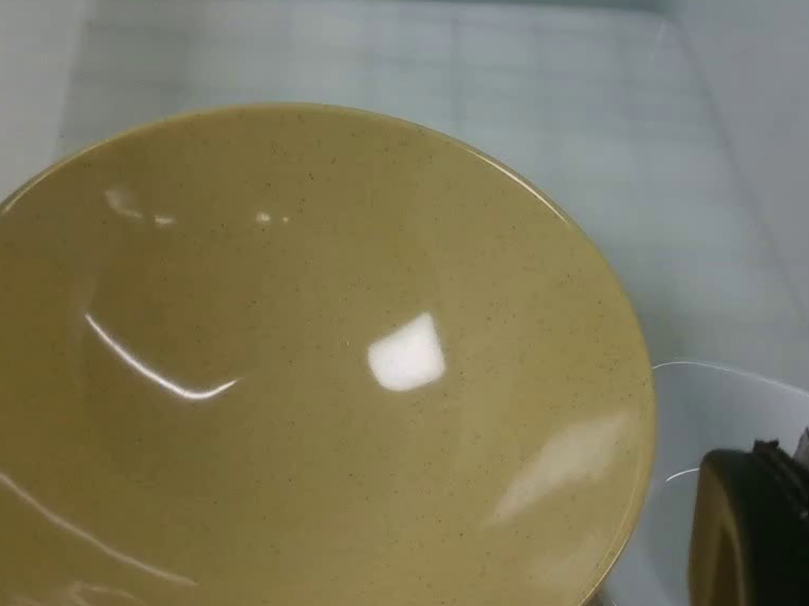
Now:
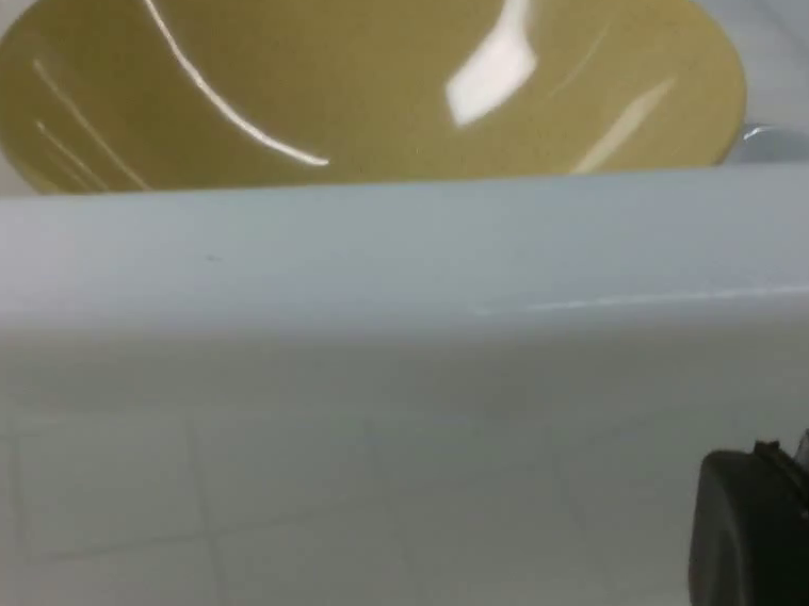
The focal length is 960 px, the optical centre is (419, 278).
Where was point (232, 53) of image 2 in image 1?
[165, 259]
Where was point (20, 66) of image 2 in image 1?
out of view
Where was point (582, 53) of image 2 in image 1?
[512, 297]
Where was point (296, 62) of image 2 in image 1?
[230, 260]
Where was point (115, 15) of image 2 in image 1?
[43, 249]
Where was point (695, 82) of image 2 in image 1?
[609, 400]
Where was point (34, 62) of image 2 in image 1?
out of view
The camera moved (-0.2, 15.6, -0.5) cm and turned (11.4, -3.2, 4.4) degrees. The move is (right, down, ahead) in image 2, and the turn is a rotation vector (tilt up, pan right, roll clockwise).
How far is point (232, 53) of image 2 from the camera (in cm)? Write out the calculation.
In image 1: (165, 259)
Lens distortion: small
Corrected for the turn = (165, 259) rotated by (-11.4, 3.2, -4.4) degrees = (224, 468)
Shift in y = 468 - 53 = 415 px
Pixels from centre = 468 - 278 = 190 px
Depth = (focal length * move down - pixels from centre * move ahead) / shift = (960 * 15.6 - 190 * (-0.5)) / 415 = (14976 - (-95)) / 415 = 15071 / 415 = 36.3 cm
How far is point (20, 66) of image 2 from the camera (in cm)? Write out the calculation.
In image 1: out of view, so can't triangulate
Depth by eye ~ 28.1 cm
